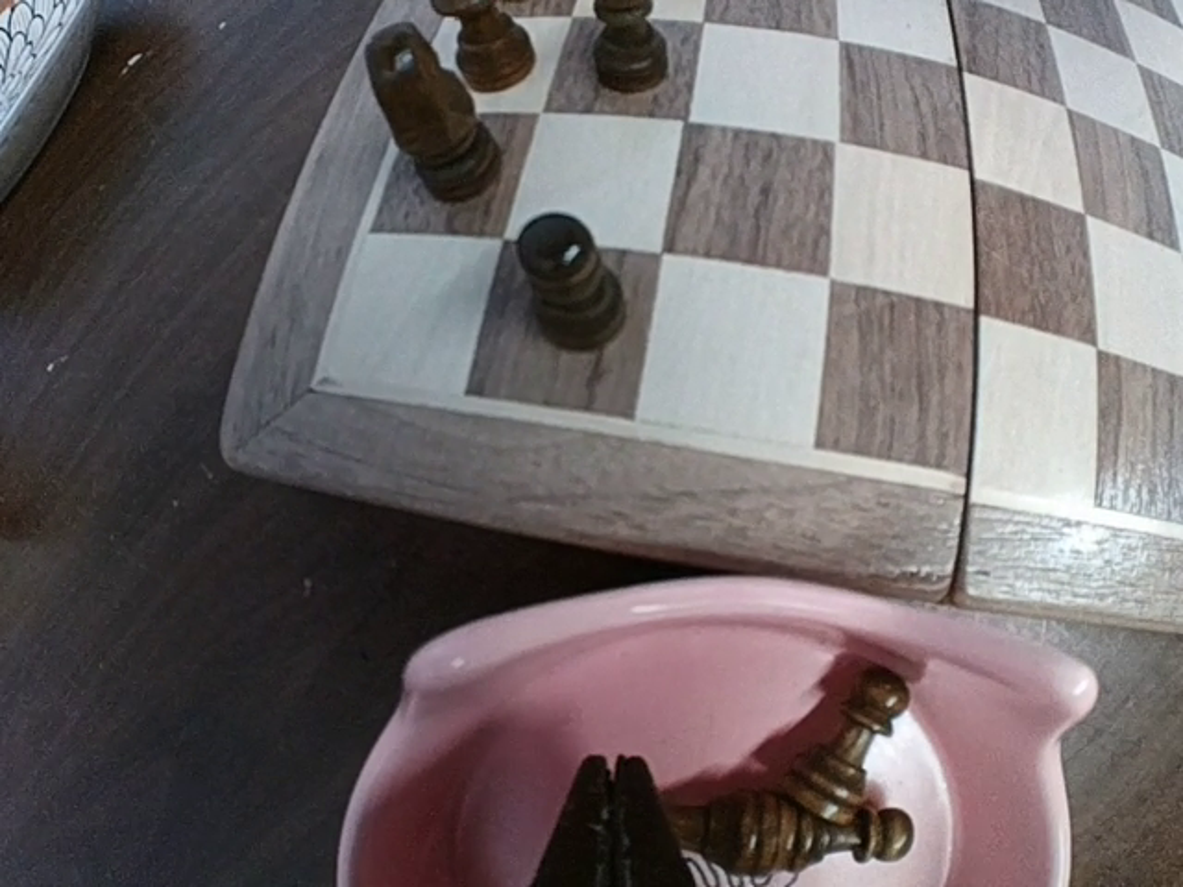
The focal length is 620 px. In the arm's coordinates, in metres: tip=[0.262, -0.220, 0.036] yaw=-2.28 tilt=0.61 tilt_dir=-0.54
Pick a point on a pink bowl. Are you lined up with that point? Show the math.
Pink bowl: at (712, 679)
Where the gripper would land if lowered straight down: (625, 757)
Error right in the picture ≈ 0.015 m
Error up in the picture ≈ 0.016 m
Picture right, in the arm's axes = (cos(yaw), sin(yaw)) = (cos(-2.28), sin(-2.28)) = (-0.651, -0.759)
Picture up, in the arm's axes = (-sin(yaw), cos(yaw)) = (0.759, -0.651)
Move = error right * picture right + error up * picture up = 0.015 * (-0.651, -0.759) + 0.016 * (0.759, -0.651) = (0.002, -0.022) m
Goal = tip + move = (0.262, -0.220) + (0.002, -0.022) = (0.264, -0.242) m
Distance to move = sqrt(0.002^2 + (-0.022)^2) = 0.022 m
Lined up (within 0.02 m)? 0.022 >= 0.02, so no
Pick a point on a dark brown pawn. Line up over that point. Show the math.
Dark brown pawn: at (631, 54)
Where the gripper would land if lowered straight down: (625, 757)
Error right in the picture ≈ 0.004 m
Error up in the picture ≈ 0.133 m
Picture right, in the arm's axes = (cos(yaw), sin(yaw)) = (cos(-2.28), sin(-2.28)) = (-0.651, -0.759)
Picture up, in the arm's axes = (-sin(yaw), cos(yaw)) = (0.759, -0.651)
Move = error right * picture right + error up * picture up = 0.004 * (-0.651, -0.759) + 0.133 * (0.759, -0.651) = (0.098, -0.090) m
Goal = tip + move = (0.262, -0.220) + (0.098, -0.090) = (0.360, -0.310) m
Distance to move = sqrt(0.098^2 + (-0.090)^2) = 0.133 m
Lined up already (within 0.02 m)? 0.133 >= 0.02, so no
